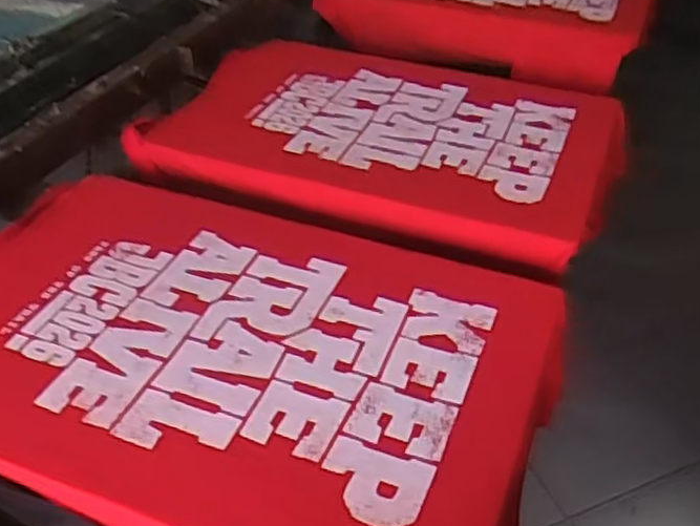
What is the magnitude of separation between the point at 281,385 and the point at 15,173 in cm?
47.7

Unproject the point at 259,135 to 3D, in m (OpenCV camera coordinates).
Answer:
(-0.120, -0.168, 0.979)

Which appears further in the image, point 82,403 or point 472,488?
point 82,403

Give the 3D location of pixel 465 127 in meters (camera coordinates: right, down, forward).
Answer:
(0.158, -0.184, 1.001)

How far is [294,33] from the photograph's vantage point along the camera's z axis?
1.378m

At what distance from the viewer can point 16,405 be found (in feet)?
2.093

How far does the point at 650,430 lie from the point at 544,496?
1.231 feet

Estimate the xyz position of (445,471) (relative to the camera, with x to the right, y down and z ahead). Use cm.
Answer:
(7.7, 16.9, 58.8)

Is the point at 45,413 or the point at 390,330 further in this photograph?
the point at 390,330

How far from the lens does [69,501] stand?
1.956ft

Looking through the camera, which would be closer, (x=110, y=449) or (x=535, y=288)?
(x=110, y=449)

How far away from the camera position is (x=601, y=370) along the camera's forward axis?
5.628ft

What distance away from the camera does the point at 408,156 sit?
95.3 cm

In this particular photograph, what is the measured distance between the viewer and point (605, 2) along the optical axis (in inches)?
51.59

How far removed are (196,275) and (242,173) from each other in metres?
0.200

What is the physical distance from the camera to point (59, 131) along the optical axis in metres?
0.935

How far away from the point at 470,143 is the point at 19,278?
576mm

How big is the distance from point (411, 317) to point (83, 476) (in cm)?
33.1

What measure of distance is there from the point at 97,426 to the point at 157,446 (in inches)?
2.31

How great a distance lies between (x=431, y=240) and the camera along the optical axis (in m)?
0.905

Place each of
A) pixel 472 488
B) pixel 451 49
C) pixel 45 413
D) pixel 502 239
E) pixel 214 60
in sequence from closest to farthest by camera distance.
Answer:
pixel 472 488, pixel 45 413, pixel 502 239, pixel 451 49, pixel 214 60

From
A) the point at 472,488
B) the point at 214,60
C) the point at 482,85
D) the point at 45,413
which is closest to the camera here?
the point at 472,488

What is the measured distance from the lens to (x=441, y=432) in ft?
2.029
